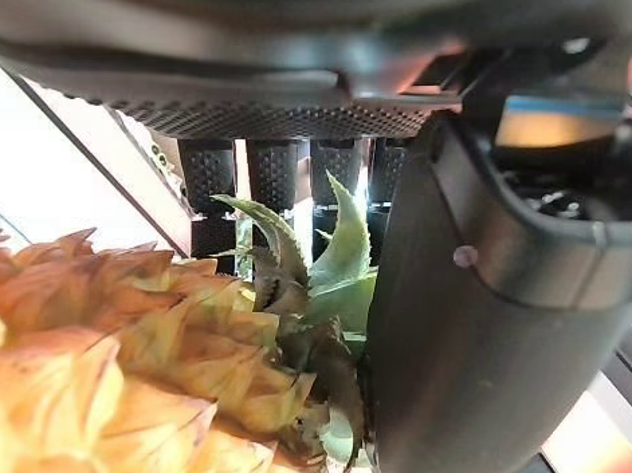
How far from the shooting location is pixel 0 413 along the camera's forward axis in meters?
0.058

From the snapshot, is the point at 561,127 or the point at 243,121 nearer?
the point at 561,127

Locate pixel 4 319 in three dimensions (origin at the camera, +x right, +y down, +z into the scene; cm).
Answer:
(-5.5, 1.5, 7.0)

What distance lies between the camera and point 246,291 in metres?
0.104

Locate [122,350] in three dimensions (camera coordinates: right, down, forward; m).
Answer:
(-0.036, 0.022, 0.075)

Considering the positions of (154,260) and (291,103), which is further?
(154,260)

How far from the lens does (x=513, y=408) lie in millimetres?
72

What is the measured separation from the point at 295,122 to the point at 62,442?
0.069 metres

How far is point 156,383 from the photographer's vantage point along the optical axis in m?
0.075

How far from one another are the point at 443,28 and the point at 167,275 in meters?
0.070

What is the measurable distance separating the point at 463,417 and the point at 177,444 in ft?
0.170

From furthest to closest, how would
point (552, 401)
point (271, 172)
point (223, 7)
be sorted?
point (271, 172) > point (552, 401) > point (223, 7)

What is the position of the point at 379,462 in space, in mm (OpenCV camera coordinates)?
(14, 51, 90)

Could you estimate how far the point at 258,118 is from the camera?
0.079 metres

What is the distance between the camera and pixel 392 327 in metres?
0.078

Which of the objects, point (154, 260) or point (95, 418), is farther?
point (154, 260)

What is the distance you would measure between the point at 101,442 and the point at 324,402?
0.045 meters

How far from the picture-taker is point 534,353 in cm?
6.4

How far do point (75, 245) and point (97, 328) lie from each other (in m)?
0.028

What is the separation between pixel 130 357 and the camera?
0.076 meters

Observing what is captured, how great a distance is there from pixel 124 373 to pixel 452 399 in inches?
2.37

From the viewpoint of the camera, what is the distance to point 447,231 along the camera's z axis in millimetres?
62

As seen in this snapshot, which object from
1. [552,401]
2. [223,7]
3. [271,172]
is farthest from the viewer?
[271,172]
